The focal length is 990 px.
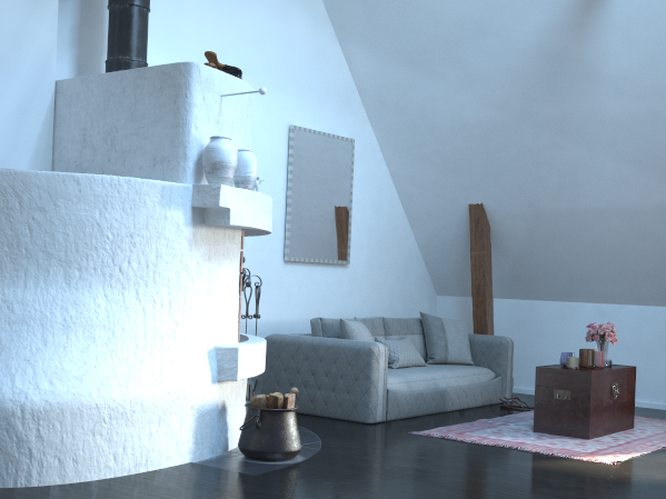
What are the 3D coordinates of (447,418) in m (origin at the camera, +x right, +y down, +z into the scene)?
(0.91, 1.36, 7.99)

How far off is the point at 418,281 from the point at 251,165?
15.9 feet

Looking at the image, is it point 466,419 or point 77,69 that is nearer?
point 77,69

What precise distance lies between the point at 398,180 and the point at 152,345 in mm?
5058

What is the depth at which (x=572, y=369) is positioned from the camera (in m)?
7.39

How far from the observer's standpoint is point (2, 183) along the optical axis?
16.6 feet

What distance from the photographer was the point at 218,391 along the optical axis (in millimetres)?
5844

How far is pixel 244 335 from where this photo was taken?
700cm

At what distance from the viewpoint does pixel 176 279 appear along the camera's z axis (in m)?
5.56

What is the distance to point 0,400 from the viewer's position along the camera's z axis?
4658 millimetres

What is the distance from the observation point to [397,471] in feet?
18.4

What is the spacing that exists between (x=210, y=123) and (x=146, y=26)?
119 centimetres

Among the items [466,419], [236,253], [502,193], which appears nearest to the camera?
[236,253]

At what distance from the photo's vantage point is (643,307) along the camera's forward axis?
952 cm

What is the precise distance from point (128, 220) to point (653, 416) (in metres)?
5.47

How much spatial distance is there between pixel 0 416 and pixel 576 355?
258 inches

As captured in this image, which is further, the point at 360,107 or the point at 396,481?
the point at 360,107

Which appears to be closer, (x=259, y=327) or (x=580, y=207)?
(x=259, y=327)

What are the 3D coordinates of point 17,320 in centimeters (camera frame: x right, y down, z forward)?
(-162, 37, 495)

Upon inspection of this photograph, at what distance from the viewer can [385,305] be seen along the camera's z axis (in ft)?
32.6

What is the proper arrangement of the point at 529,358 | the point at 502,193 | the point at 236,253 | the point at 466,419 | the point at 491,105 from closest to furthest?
the point at 236,253, the point at 466,419, the point at 491,105, the point at 502,193, the point at 529,358

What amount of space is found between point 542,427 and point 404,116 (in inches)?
133

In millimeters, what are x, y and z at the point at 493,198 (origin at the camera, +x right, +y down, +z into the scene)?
(1511, -483, 9549)
